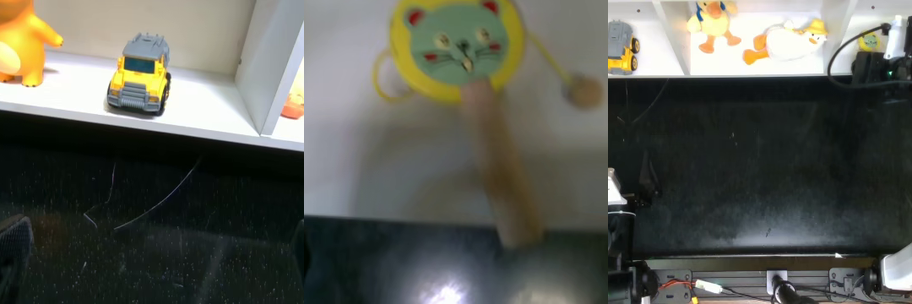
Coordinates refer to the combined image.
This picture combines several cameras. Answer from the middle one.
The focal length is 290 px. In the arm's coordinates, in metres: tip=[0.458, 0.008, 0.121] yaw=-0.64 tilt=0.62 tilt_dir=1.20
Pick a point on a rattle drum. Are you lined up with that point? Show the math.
Rattle drum: pixel (458, 44)
Spot straight below the gripper: (458, 234)
Error right in the image ≈ 0.002 m
Error up in the image ≈ 0.075 m
Image right, in the arm's axes = (cos(yaw), sin(yaw)) = (cos(-0.64), sin(-0.64)) = (0.802, -0.597)
Image up, in the arm's axes = (-sin(yaw), cos(yaw)) = (0.597, 0.802)
Move = error right * image right + error up * image up = 0.002 * (0.802, -0.597) + 0.075 * (0.597, 0.802) = (0.046, 0.059) m
New position = tip + move = (0.458, 0.008) + (0.046, 0.059) = (0.504, 0.067) m
Length of the move = sqrt(0.046^2 + 0.059^2) = 0.075 m
Lined up (within 0.02 m)? 0.075 >= 0.02, so no
